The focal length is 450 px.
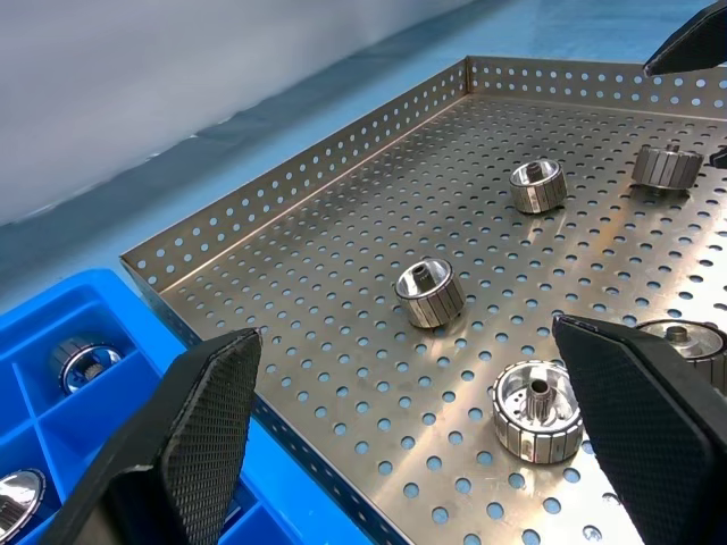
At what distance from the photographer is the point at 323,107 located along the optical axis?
1.784ft

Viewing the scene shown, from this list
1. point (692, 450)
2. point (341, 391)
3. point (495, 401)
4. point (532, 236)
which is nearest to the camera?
point (692, 450)

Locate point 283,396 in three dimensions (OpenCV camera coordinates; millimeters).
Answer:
(-42, 63, 237)

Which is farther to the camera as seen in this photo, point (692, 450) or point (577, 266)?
point (577, 266)

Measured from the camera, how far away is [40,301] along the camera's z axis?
9.69 inches

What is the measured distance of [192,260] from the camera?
13.37 inches

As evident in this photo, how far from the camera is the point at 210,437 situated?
74 mm

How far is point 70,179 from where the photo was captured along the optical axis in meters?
0.503

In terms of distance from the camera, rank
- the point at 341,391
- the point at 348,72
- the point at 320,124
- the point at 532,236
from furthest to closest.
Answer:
the point at 348,72
the point at 320,124
the point at 532,236
the point at 341,391

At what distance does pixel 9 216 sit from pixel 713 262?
0.622 meters

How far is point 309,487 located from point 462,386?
105 mm

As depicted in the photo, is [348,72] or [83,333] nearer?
[83,333]

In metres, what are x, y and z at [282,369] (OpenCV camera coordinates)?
(-0.045, 0.051, 0.250)

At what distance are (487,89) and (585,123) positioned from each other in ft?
0.407

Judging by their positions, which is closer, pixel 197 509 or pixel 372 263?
pixel 197 509

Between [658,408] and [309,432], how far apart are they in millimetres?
174

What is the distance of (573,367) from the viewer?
0.319 feet

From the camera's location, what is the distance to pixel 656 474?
0.226ft

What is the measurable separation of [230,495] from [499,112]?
0.441 metres

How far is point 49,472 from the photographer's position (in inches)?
8.01

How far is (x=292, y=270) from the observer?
32.1cm

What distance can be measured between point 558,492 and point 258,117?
20.71 inches

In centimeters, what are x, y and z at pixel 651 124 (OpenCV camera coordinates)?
(23.7, -12.7, 36.4)
